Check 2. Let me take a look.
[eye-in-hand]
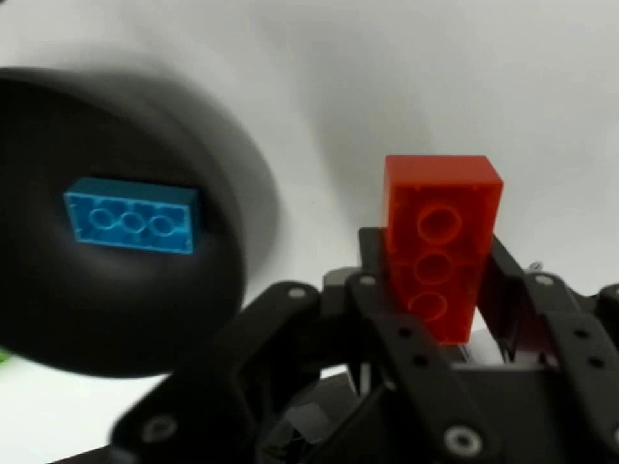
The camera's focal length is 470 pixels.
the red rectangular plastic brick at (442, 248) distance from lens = 5.7 inches
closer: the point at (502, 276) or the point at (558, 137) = the point at (502, 276)
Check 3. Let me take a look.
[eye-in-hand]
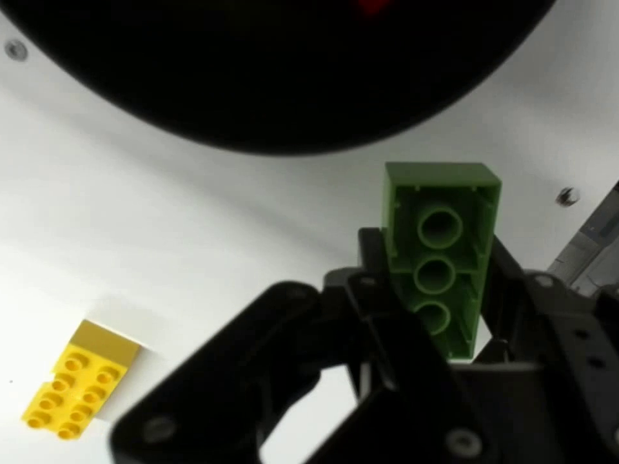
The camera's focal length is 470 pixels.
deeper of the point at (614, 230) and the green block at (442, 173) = the point at (614, 230)
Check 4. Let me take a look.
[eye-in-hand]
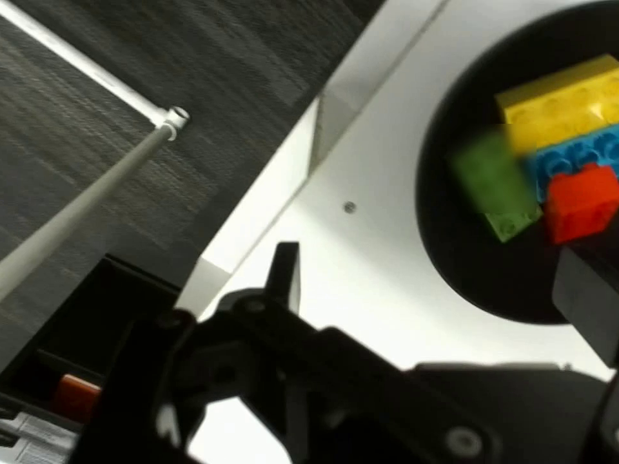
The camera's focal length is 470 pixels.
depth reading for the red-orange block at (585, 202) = 9.7 inches
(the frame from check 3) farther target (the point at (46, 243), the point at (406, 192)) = the point at (46, 243)
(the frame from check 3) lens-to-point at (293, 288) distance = 4.7 inches
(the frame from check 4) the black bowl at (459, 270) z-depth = 10.6 inches
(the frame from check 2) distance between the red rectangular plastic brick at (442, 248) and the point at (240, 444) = 3.5 inches
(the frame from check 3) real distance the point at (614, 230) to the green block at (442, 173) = 33.6 inches
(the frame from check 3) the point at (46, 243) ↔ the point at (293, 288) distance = 6.5 inches
